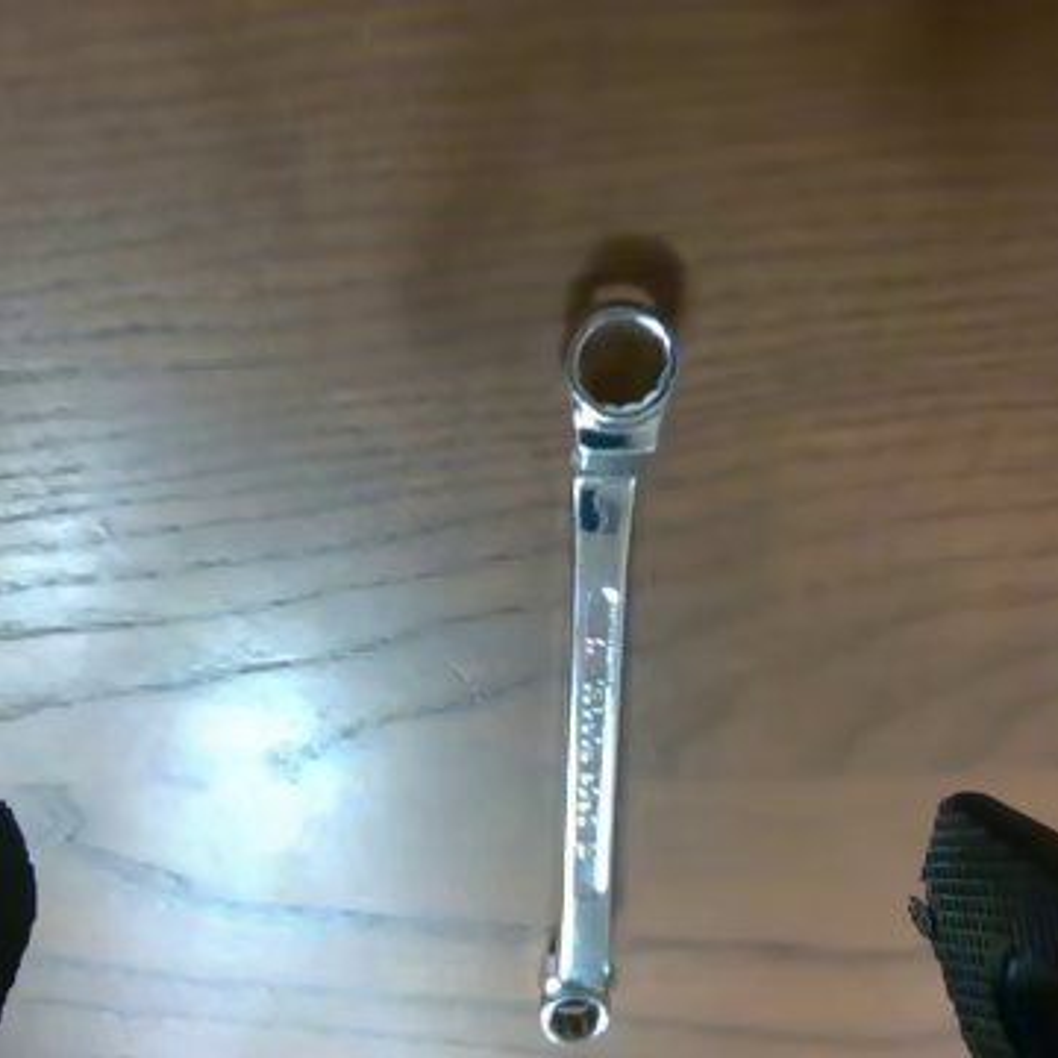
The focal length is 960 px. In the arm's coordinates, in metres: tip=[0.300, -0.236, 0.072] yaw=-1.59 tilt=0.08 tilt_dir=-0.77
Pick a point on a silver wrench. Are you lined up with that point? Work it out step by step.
Silver wrench: at (598, 677)
Where the gripper would land: (434, 548)
Error right in the picture ≈ 0.030 m
Error up in the picture ≈ -0.025 m
Picture right, in the arm's axes = (cos(yaw), sin(yaw)) = (cos(-1.59), sin(-1.59)) = (-0.019, -1.000)
Picture up, in the arm's axes = (-sin(yaw), cos(yaw)) = (1.000, -0.019)
Move = error right · picture right + error up · picture up = 0.030 · (-0.019, -1.000) + (-0.025) · (1.000, -0.019) = (-0.026, -0.030) m
Goal = tip + move = (0.300, -0.236) + (-0.026, -0.030) = (0.274, -0.266) m
Distance to move = √((-0.026)² + (-0.030)²) = 0.040 m
Lined up (within 0.02 m)? 0.040 ≥ 0.02, so no
